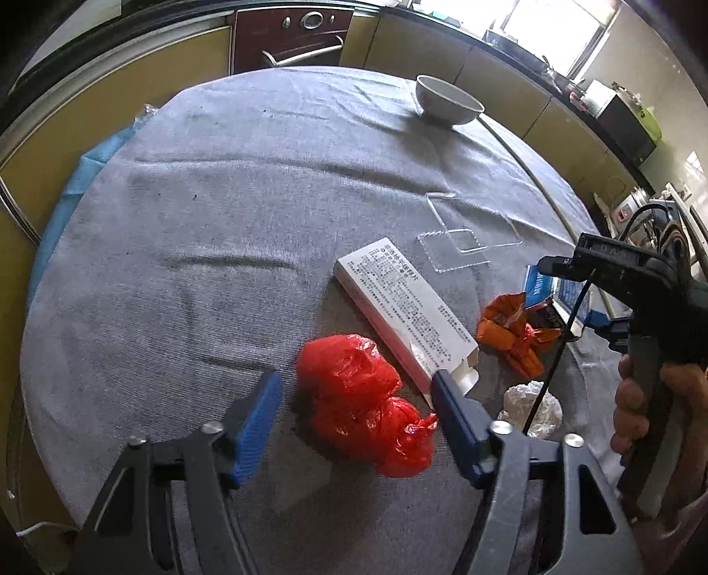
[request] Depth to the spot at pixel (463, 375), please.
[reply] around 16.9 cm
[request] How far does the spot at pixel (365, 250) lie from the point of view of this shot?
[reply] around 18.2 cm
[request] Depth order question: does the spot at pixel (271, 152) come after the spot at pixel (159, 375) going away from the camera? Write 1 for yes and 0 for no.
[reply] 1
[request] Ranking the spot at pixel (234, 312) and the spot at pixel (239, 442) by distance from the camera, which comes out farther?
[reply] the spot at pixel (234, 312)
